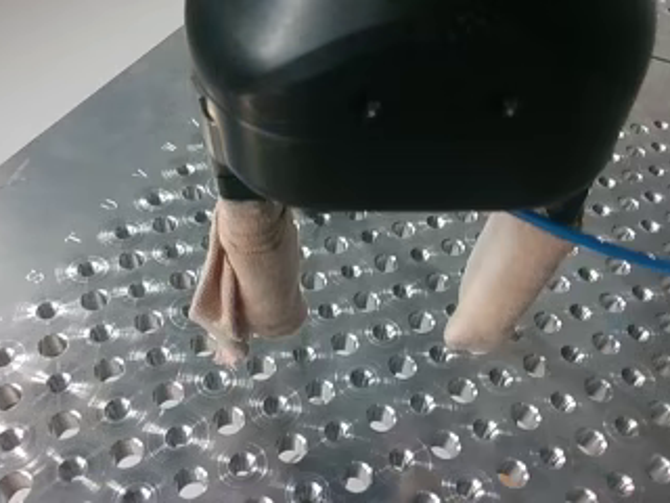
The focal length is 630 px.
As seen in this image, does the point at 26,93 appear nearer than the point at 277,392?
No

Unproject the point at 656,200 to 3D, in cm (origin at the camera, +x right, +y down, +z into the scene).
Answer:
(13.9, -2.2, 27.5)

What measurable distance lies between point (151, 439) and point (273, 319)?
0.210ft

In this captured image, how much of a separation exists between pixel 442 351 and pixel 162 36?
22.4cm

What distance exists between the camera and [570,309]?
225mm

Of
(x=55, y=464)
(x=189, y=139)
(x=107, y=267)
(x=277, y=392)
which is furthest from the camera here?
(x=189, y=139)

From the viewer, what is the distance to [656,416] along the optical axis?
7.79 inches

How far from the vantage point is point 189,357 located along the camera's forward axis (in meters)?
0.20

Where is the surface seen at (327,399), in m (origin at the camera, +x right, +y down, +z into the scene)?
(-0.002, 0.045, 0.193)

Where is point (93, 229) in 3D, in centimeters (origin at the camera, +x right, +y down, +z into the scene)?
(-8.7, -0.8, 23.2)

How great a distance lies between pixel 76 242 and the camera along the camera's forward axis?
0.23 m

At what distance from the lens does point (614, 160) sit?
0.29 meters

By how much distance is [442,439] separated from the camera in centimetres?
18.7

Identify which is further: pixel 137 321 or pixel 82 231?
pixel 82 231

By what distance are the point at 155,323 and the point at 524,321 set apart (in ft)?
0.41

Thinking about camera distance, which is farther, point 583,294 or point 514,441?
point 583,294

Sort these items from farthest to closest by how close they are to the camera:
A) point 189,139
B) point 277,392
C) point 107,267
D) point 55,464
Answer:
point 189,139, point 107,267, point 277,392, point 55,464

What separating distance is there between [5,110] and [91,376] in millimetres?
145

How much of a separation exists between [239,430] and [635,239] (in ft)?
0.56

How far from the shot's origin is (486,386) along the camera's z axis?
0.655 feet

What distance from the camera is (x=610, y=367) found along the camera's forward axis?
0.684 ft

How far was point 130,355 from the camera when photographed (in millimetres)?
197
